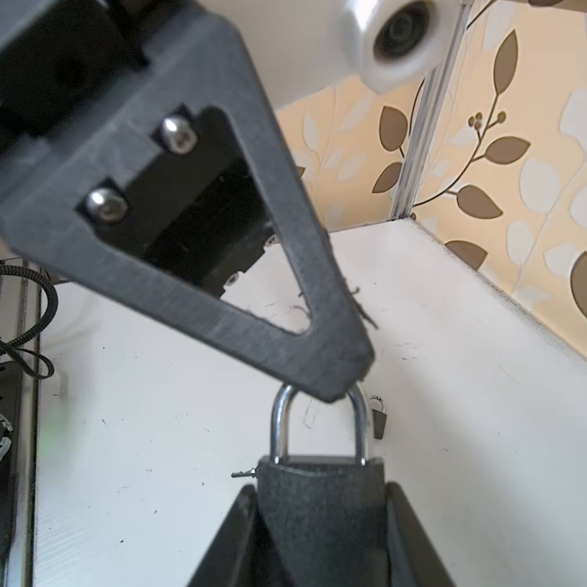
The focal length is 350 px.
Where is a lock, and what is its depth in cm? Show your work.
Position in the image: (321, 558)
Edge pixels: (257, 496), (385, 495)
Apparent size = sqrt((385 - 257)**2 + (496 - 495)**2) = 128 px
Real size ~ 3.1 cm
Depth = focal length * real size / apparent size = 350 * 3.1 / 128 = 8.5 cm
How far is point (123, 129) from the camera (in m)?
0.075
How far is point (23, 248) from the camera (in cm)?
7.2
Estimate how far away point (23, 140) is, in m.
0.078
